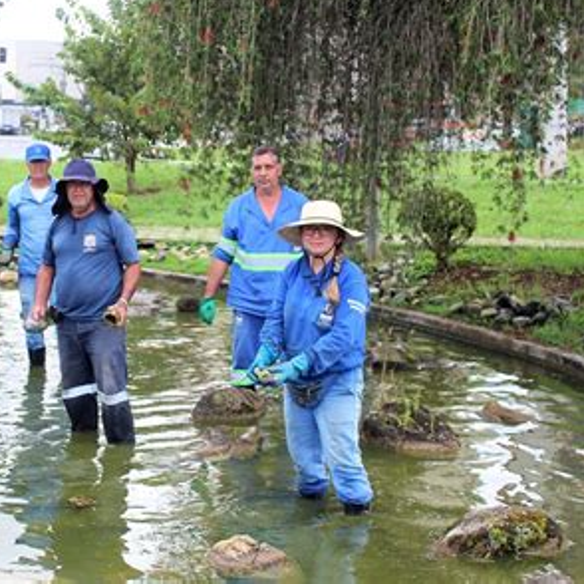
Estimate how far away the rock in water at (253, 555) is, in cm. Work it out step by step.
Edges: (206, 555), (287, 555)
True span ≈ 36.2 cm
Apparent span = 287 - 206 = 81 px
Focal length ≈ 1290 px
Depth = focal length × true span / apparent span = 1290 × 36.2 / 81 = 576.5 cm
